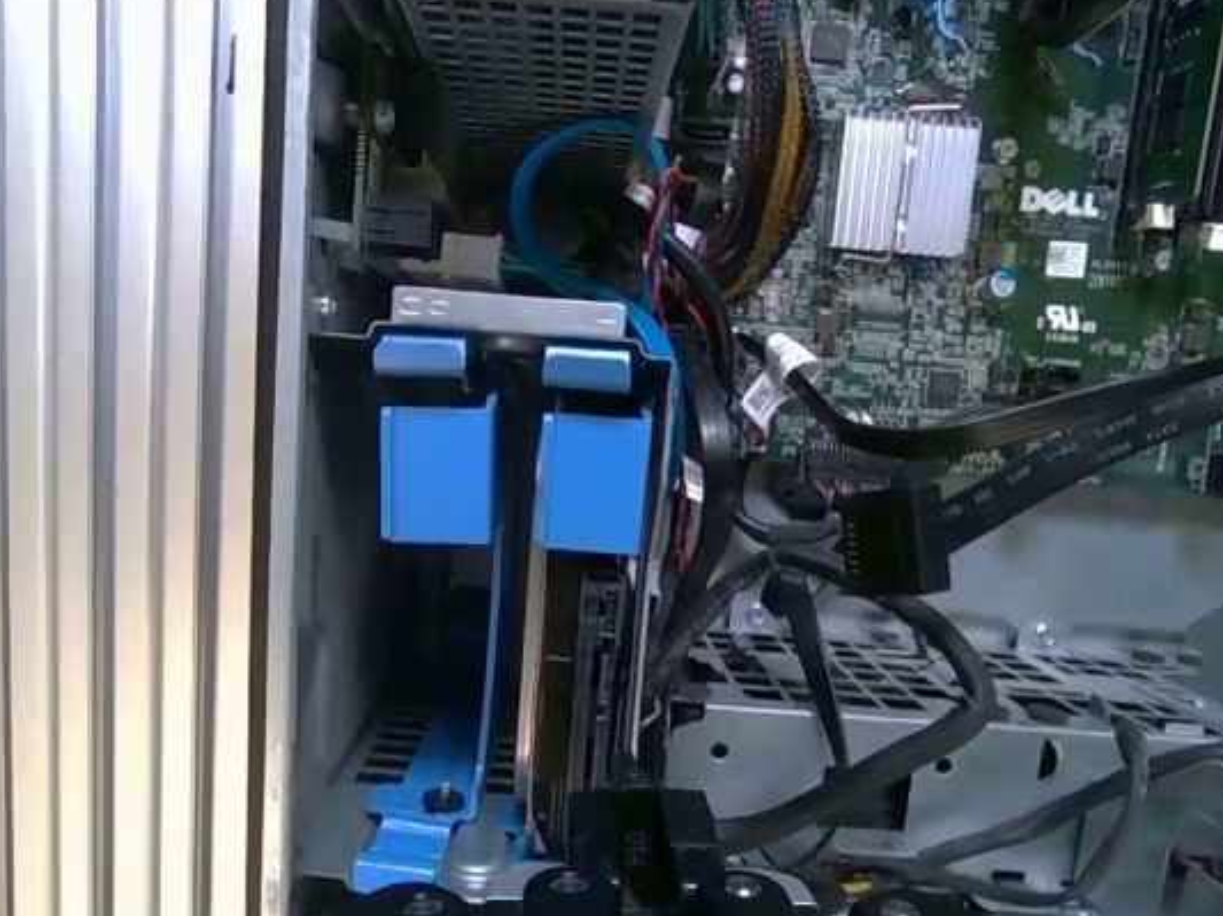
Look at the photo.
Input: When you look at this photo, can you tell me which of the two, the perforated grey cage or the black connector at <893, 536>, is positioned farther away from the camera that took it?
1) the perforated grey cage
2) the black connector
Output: 1
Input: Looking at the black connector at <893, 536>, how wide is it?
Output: 1.4 cm
